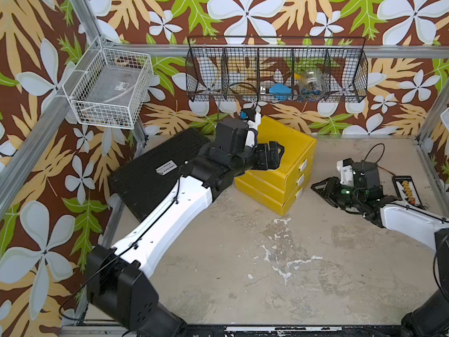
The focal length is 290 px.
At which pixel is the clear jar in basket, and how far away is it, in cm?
(312, 85), 99.5 cm
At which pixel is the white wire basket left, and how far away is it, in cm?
(108, 88), 87.1 cm
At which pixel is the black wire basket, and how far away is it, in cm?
(233, 68), 99.2 cm
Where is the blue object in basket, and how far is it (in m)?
(281, 92), 0.957 m
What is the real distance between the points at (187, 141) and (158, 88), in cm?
21.7
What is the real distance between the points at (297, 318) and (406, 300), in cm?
31.7
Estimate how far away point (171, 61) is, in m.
1.00
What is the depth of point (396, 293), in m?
0.85
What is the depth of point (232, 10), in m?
0.87
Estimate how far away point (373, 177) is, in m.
0.73
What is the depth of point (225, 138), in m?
0.58
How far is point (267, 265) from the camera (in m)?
0.90
